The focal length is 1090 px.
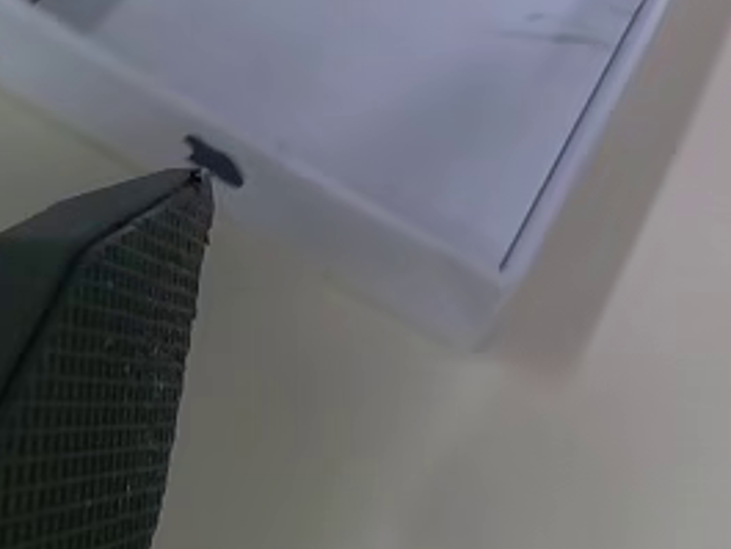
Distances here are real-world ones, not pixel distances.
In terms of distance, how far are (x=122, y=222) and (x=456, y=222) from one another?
0.379 feet

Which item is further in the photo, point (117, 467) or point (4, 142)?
point (4, 142)

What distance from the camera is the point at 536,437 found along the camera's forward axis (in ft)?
0.600

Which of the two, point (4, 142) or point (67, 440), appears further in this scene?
point (4, 142)

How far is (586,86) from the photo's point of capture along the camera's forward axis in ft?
0.697

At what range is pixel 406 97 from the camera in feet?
0.679

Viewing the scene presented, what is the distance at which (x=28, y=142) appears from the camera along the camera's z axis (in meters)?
0.191

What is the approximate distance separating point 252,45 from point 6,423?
150mm

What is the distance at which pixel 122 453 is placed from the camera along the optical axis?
3.28 inches

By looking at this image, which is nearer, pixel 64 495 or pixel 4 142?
pixel 64 495

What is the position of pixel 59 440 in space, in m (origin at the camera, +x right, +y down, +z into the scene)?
(-0.019, 0.010, 0.072)

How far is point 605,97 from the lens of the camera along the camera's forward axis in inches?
7.61

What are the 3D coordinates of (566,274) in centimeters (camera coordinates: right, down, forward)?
(3.7, 0.0, 19.7)

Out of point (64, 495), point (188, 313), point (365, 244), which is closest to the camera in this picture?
point (64, 495)

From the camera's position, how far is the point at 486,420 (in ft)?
0.601

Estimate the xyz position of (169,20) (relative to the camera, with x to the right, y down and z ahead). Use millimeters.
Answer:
(-37, -48, 205)

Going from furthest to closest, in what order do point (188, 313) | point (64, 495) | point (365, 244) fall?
point (365, 244) → point (188, 313) → point (64, 495)

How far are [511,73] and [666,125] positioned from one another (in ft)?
0.110

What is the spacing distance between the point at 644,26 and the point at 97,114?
0.336 ft

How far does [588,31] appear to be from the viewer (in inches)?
8.64

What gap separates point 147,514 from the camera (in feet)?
0.293

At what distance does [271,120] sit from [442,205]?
0.035 metres
